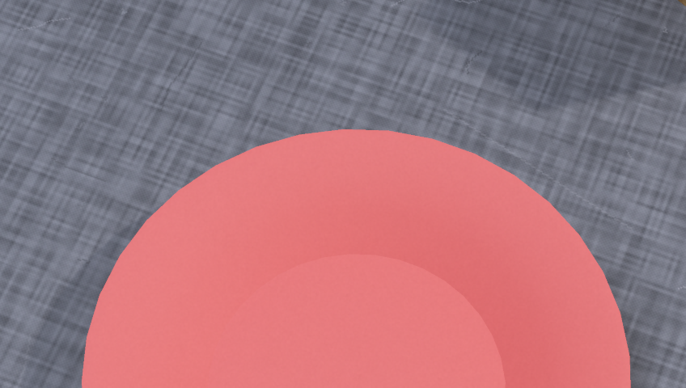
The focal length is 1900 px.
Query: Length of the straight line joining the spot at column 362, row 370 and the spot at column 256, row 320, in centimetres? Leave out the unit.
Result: 3.2
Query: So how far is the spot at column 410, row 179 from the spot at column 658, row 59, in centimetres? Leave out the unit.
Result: 8.9
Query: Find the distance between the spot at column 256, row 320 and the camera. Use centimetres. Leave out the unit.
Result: 51.9
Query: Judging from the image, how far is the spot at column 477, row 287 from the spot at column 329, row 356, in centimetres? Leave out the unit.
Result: 4.5
